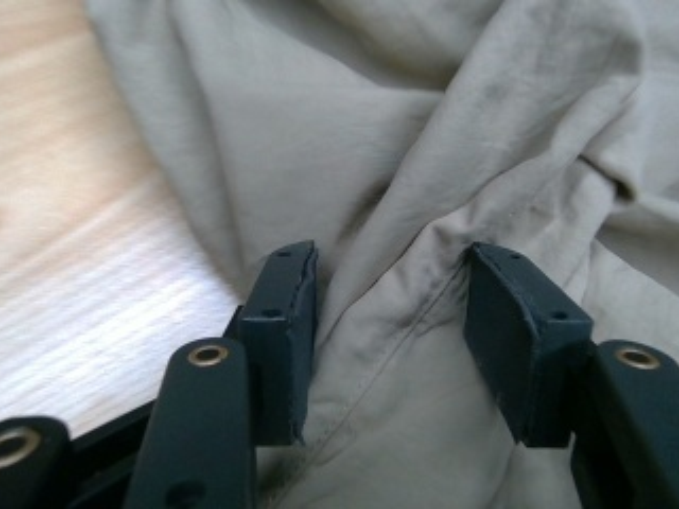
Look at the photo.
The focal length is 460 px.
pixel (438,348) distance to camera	9.8cm
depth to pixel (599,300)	11.1cm
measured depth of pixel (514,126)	12.5cm
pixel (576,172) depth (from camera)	12.5cm
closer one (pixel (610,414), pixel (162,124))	Pixel (610,414)
